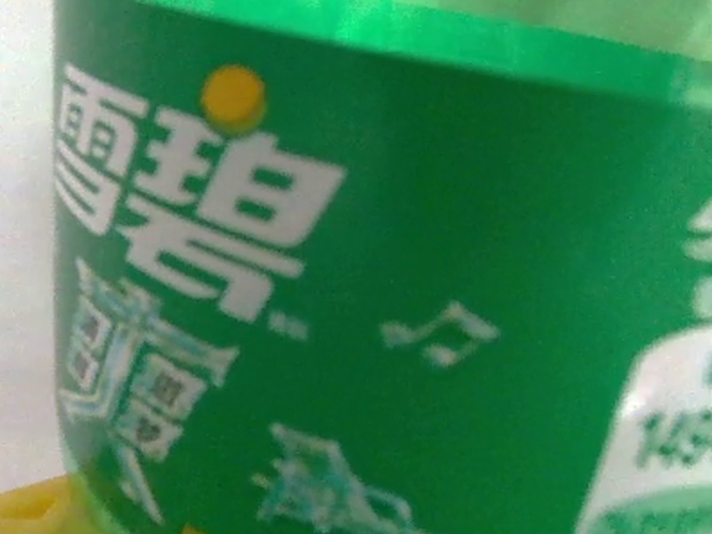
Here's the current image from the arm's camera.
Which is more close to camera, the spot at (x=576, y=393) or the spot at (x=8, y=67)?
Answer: spot at (x=576, y=393)
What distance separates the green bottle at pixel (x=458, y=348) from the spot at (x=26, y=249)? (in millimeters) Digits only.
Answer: 106
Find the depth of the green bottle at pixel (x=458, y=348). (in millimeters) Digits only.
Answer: 49
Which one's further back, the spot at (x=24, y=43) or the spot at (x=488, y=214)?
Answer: spot at (x=24, y=43)
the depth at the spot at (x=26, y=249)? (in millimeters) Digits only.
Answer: 129
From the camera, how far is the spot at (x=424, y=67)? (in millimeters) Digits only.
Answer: 46
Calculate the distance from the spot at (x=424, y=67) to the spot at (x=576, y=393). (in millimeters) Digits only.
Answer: 25
